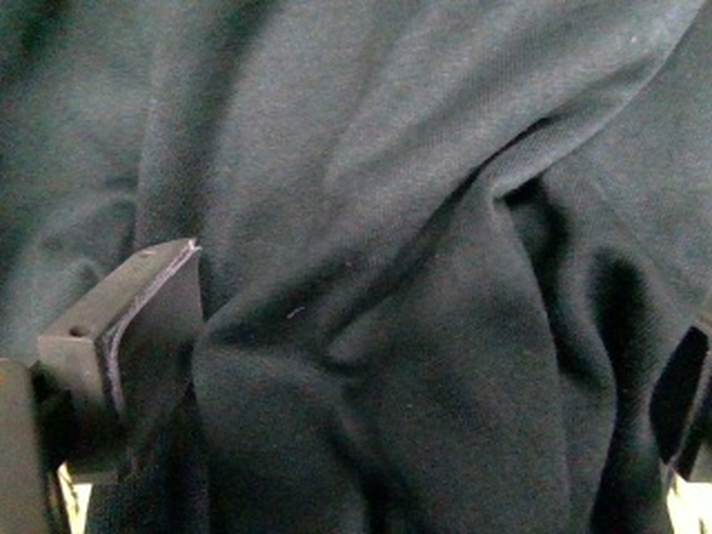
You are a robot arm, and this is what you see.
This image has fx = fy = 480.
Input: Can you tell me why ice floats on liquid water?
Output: Ice floats because it is less dense than liquid water.
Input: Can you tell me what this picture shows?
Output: It shows a close-up of wrinkled dark cloth, with parts of my gripper visible at the left and right edges.
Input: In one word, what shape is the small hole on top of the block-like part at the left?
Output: Round
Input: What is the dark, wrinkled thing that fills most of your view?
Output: It is a piece of dark cloth.
Input: Check: the point at (339, 83) nearer than 12 cm to camera? (Y/N)
Output: Y.
Input: From the camera's point of view, is the point at (7, 72) more than 17 cm away? (Y/N)
Output: N.
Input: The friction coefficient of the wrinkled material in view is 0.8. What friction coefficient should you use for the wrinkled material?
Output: It is 0.8.
Input: So how far away from us is the dark cloth at pixel (386, 223) in this picture?
Output: Approximately 8.3 cm.
